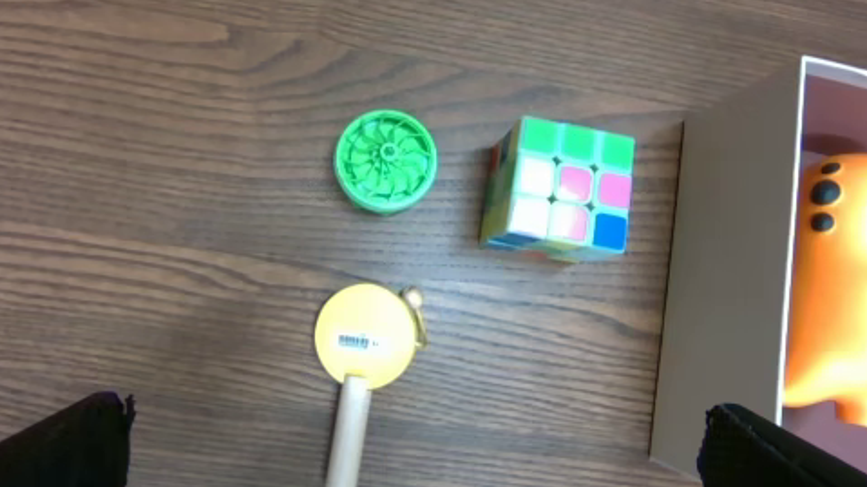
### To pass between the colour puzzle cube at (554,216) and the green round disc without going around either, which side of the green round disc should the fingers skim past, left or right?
right

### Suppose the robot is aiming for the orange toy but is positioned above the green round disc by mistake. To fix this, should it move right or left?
right

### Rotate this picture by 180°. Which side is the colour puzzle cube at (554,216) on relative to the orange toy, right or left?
right

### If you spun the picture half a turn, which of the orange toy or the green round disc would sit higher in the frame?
the orange toy

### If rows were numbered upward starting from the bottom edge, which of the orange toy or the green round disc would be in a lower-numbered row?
the orange toy

